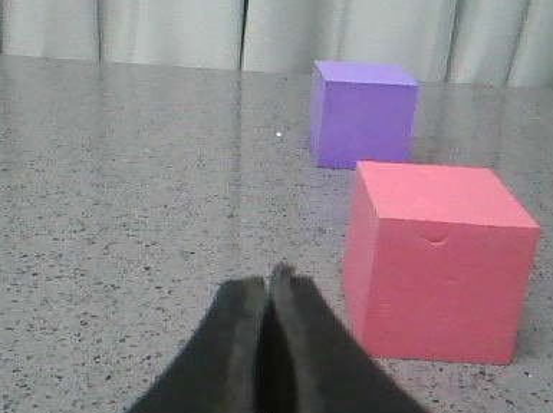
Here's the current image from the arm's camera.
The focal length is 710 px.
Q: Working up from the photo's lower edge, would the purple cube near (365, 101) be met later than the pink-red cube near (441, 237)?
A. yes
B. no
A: A.
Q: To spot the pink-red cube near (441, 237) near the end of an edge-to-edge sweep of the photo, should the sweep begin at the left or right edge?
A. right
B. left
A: B.
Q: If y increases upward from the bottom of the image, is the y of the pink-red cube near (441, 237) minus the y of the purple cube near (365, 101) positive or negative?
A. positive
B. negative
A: B.
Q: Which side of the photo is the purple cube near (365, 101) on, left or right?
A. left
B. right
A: B.
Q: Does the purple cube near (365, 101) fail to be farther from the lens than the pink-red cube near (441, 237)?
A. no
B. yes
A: A.
